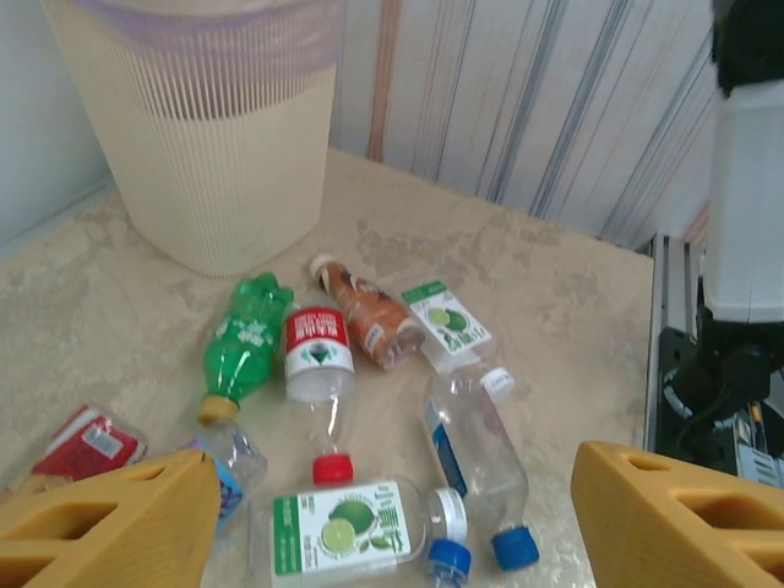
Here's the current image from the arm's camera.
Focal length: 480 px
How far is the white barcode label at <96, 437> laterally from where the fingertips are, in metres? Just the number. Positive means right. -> -0.208
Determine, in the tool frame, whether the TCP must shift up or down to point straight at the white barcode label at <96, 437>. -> down
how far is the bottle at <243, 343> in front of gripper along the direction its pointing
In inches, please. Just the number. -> 11.2
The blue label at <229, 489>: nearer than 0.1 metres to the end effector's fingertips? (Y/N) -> N
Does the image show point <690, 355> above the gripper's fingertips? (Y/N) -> Y
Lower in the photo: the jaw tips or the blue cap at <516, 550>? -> the blue cap at <516, 550>
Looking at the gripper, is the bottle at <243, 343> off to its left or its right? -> left
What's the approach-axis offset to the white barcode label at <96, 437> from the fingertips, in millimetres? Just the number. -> 184
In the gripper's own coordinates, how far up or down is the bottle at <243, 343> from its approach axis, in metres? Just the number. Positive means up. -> -0.153
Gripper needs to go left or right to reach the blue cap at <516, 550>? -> right
